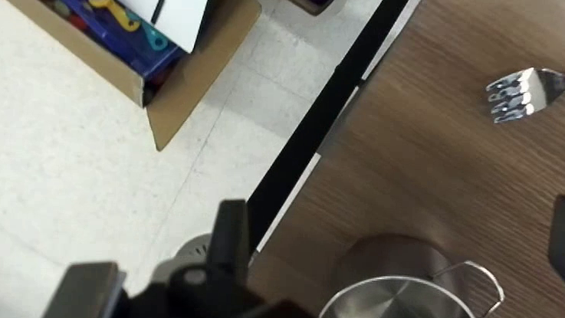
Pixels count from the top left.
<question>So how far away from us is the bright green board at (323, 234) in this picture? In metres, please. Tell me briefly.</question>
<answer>No bright green board in view, so I can't say.</answer>
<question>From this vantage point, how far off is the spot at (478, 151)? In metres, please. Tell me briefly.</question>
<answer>The depth is 0.334 metres.</answer>
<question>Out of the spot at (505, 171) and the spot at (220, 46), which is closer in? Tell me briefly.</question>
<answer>The spot at (505, 171) is nearer.</answer>
